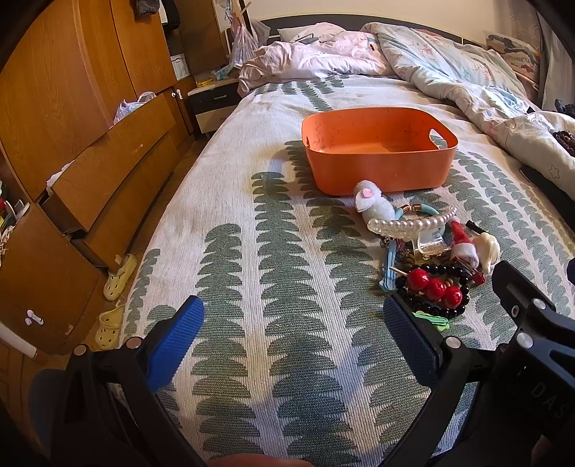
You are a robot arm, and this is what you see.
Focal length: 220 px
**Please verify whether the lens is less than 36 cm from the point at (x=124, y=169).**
No

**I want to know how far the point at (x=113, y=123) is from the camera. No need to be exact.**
Approx. 70 cm

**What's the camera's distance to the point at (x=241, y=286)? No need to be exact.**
Approx. 19 cm

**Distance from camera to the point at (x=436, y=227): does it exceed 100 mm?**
Yes

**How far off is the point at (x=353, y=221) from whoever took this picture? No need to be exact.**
Approx. 24 cm

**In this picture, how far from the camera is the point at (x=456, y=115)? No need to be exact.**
Approx. 42 cm

